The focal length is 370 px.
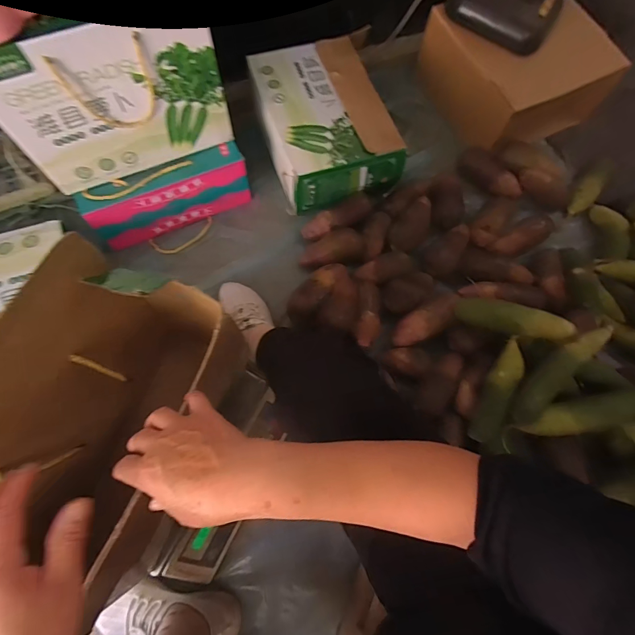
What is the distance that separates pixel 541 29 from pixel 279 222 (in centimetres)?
73.5

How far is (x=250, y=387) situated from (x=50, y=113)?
1.783 ft

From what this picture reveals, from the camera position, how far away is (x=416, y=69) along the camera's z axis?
3.410 feet

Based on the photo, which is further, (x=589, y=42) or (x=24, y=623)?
(x=589, y=42)

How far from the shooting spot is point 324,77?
2.842ft

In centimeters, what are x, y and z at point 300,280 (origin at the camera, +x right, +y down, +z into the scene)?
(-4.0, -8.5, 84.4)

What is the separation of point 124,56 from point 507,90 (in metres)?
0.801

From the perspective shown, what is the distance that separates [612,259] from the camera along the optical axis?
34.04 inches

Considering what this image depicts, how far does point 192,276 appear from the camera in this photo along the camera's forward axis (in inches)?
33.96

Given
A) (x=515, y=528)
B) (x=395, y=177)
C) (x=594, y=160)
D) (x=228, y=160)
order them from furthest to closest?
(x=594, y=160) > (x=395, y=177) > (x=228, y=160) > (x=515, y=528)

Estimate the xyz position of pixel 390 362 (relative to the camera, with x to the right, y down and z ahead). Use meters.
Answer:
(0.149, 0.092, 0.753)

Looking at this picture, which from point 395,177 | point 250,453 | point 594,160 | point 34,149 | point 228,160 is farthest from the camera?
point 594,160

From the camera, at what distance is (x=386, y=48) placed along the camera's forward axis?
1.049 metres

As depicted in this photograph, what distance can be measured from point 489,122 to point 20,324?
1006mm

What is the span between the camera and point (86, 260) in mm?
379

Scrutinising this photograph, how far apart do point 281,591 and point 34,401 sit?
1.704 feet

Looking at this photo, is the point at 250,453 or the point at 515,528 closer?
the point at 515,528

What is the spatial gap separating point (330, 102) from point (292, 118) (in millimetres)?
101

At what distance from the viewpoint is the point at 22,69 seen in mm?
523

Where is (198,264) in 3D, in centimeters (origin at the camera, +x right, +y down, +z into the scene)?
(-27.5, -12.3, 85.2)

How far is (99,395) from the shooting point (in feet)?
1.623

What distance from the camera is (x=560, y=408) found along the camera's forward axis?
2.193ft

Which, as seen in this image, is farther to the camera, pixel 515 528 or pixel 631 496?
pixel 631 496
